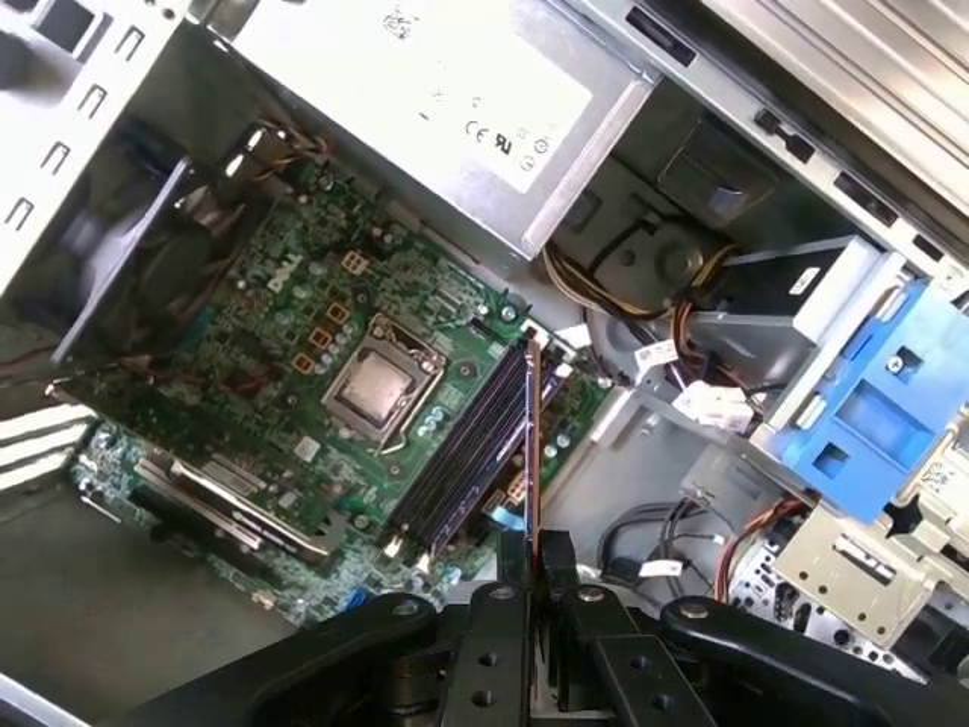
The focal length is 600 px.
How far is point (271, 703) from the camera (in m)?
0.083
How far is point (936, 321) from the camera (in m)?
0.211
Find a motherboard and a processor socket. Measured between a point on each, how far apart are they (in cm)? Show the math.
Motherboard: pixel (321, 446), depth ≈ 36.6 cm
Processor socket: pixel (395, 370), depth ≈ 35.7 cm
Offset in the image plane ≈ 6.6 cm
Depth offset = 36.6 - 35.7 = 0.9 cm
Distance = sqrt(offset in the image plane^2 + depth offset^2) = sqrt(6.6^2 + 0.9^2) = 6.7 cm
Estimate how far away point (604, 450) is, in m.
0.387
